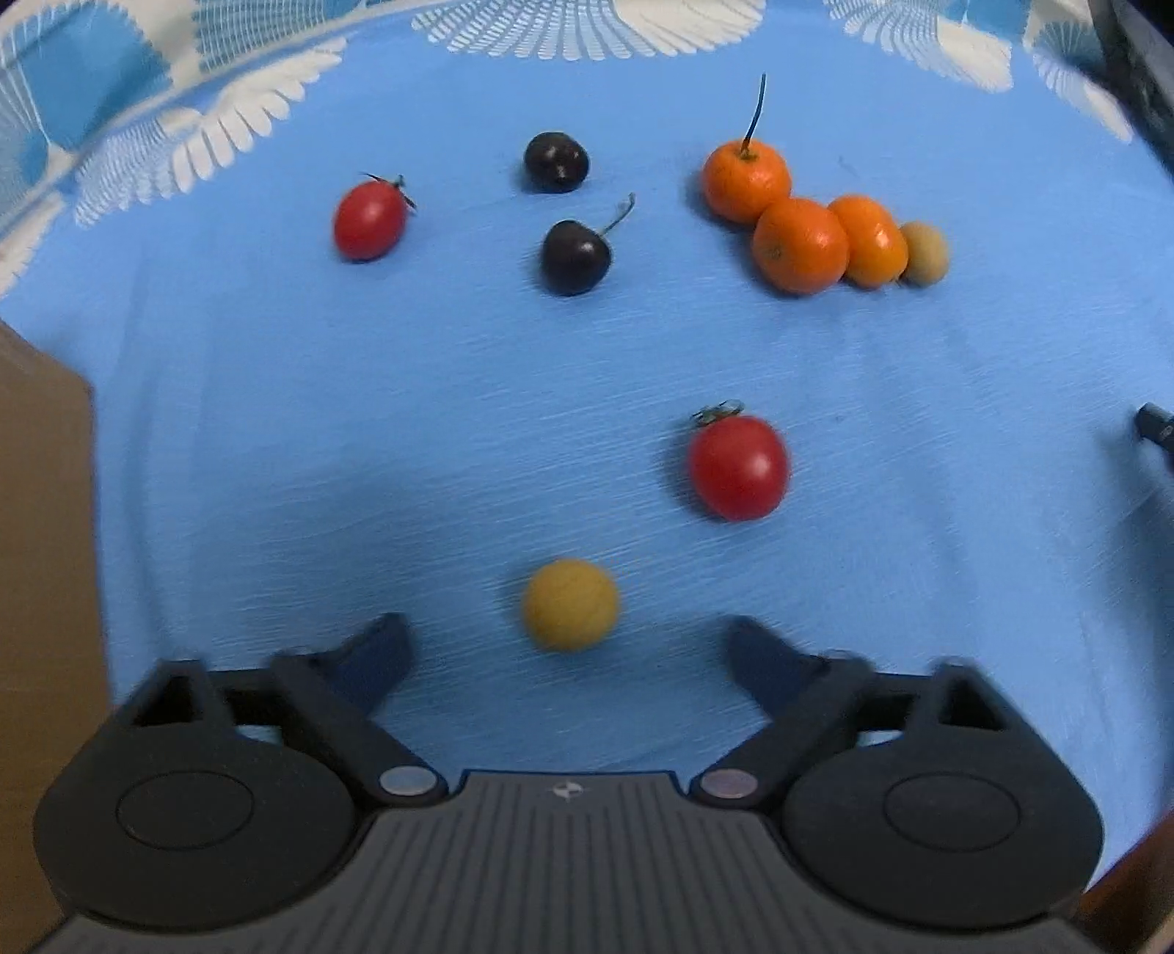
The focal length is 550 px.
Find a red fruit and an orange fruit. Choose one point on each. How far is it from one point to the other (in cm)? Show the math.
Red fruit: at (739, 465), depth ≈ 14.7 cm
Orange fruit: at (800, 243), depth ≈ 16.8 cm
Difference across the image ≈ 8.8 cm
Depth difference = 16.8 − 14.7 = 2.1 cm
Total distance = √(difference across the image² + depth difference²) = √(8.8² + 2.1²) = 9.0 cm
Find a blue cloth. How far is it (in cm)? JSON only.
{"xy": [328, 445], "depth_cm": 17.1}
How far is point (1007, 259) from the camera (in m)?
0.192
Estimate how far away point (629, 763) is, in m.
0.140
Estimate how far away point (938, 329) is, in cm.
18.0
